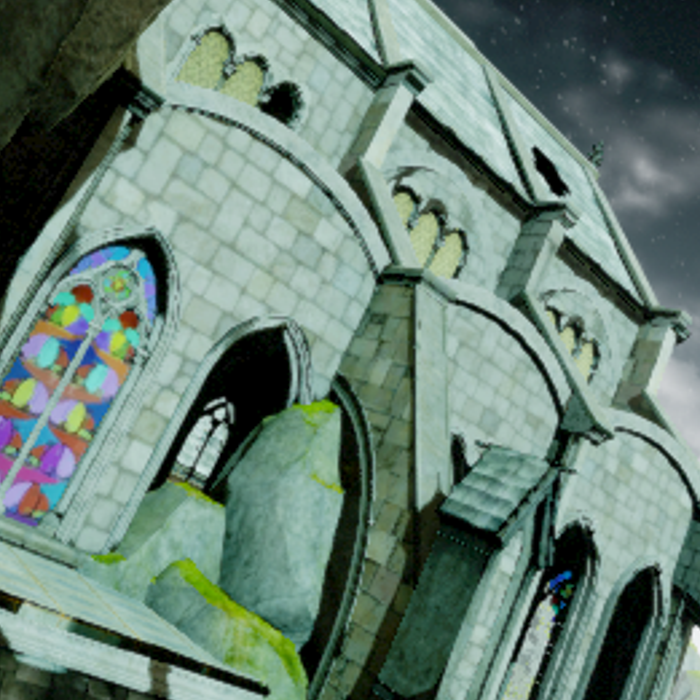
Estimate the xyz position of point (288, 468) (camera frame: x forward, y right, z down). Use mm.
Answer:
(13555, -975, 1744)

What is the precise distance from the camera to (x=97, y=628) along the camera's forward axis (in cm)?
1020

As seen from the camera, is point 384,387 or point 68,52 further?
point 384,387

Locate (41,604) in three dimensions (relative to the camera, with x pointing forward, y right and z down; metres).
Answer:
(9.78, -3.43, 2.76)

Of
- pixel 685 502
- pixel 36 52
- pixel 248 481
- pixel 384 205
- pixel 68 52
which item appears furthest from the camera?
pixel 685 502

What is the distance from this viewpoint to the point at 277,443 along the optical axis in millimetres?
14070

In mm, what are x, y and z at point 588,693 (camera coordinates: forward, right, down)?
(22561, 5756, 8180)

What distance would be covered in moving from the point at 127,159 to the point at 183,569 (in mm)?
6067

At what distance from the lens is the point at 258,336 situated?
2901 centimetres

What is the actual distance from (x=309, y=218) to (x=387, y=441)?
393cm

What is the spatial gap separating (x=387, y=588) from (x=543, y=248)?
1193 centimetres

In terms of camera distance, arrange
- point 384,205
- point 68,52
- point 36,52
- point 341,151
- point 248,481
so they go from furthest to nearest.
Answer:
1. point 341,151
2. point 384,205
3. point 248,481
4. point 68,52
5. point 36,52

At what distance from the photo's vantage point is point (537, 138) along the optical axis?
27.7m

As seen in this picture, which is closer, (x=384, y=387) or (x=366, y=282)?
(x=384, y=387)

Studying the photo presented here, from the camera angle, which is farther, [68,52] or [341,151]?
[341,151]

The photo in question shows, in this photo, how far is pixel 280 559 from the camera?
516 inches

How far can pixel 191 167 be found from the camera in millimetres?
12989

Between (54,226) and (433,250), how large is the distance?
11.3m

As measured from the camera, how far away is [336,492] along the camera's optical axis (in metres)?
13.6

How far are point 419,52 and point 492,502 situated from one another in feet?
49.7

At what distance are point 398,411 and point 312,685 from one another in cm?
399

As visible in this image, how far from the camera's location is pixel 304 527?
43.6 feet

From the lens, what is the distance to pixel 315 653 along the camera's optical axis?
42.9ft
